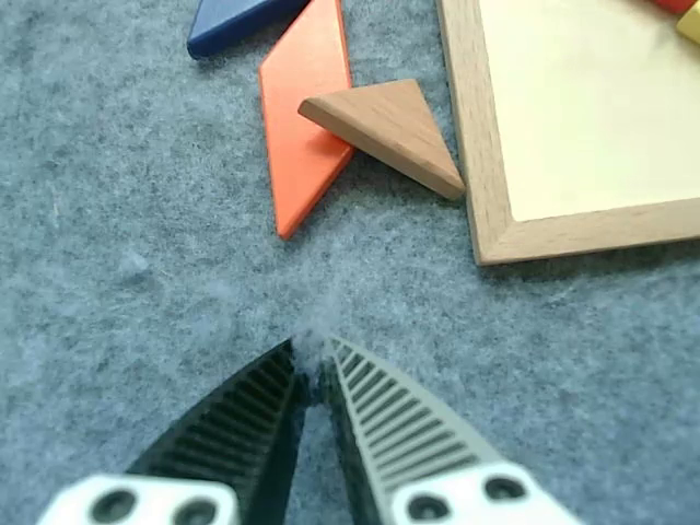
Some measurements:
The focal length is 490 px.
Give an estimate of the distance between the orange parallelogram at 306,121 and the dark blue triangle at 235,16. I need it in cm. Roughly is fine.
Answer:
They're about 4 centimeters apart.
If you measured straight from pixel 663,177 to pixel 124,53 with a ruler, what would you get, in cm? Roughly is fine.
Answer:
It comes to 15 centimeters.
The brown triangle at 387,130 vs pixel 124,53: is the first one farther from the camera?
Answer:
no
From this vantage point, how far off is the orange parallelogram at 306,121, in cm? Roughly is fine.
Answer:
I'd estimate 13 centimeters.
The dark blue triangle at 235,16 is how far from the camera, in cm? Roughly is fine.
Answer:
About 14 centimeters from the camera.
